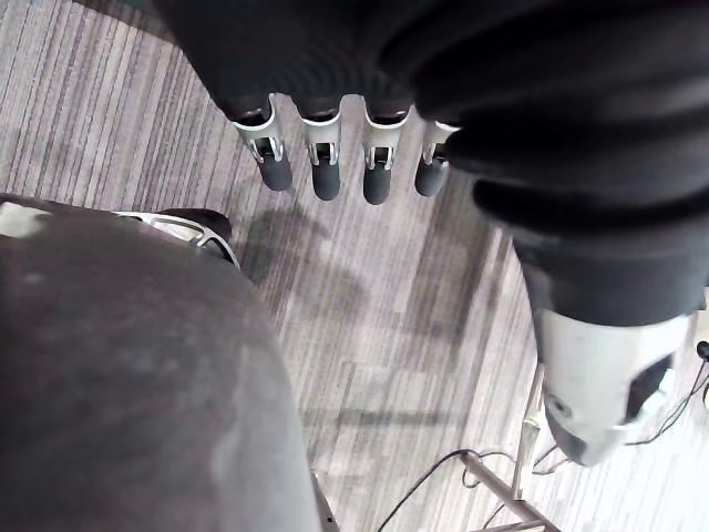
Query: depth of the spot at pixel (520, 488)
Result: Approximately 655 mm.
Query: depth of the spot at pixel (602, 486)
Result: Approximately 1021 mm.
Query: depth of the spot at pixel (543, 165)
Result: Approximately 57 mm.
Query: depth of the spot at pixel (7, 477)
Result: Approximately 67 mm.
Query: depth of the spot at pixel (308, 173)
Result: Approximately 612 mm.
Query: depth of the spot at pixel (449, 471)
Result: Approximately 801 mm.
